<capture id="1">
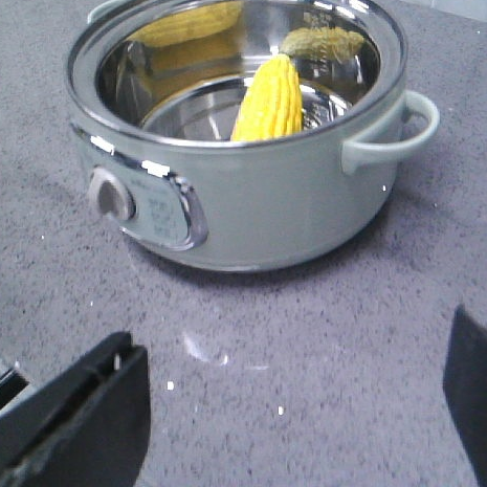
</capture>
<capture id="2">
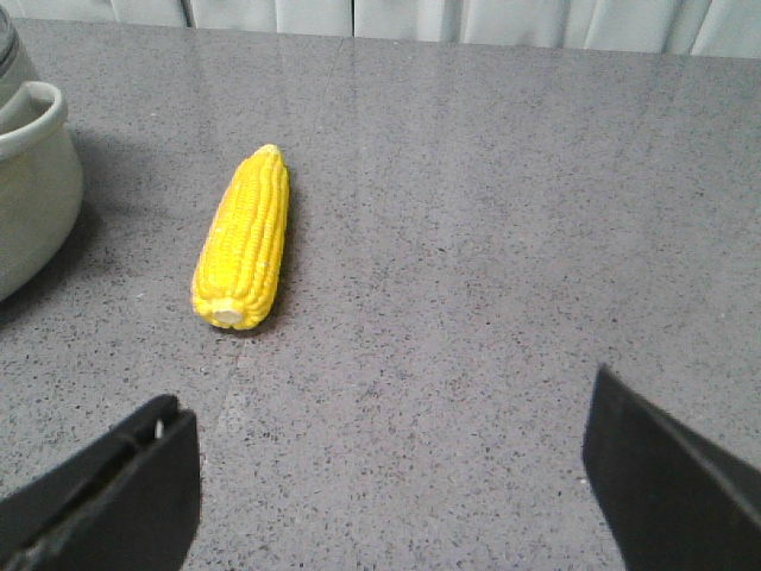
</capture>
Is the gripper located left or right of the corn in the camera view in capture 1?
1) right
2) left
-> 2) left
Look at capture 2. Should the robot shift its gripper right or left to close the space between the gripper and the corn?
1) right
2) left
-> 2) left
